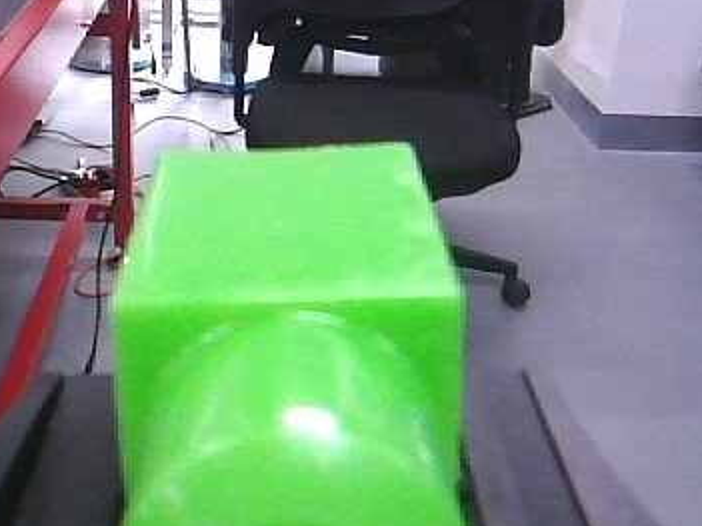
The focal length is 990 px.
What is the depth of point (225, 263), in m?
0.093
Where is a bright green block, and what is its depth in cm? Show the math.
Pixel: (287, 309)
Endpoints: (120, 416), (458, 411)
Apparent span = √((458 - 120)² + (416 - 411)²) = 338 px
Physical span ≈ 3.0 cm
Distance = focal length × physical span / apparent span = 990 × 3.0 / 338 = 8.8 cm
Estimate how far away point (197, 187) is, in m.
0.108
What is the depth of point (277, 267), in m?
0.092
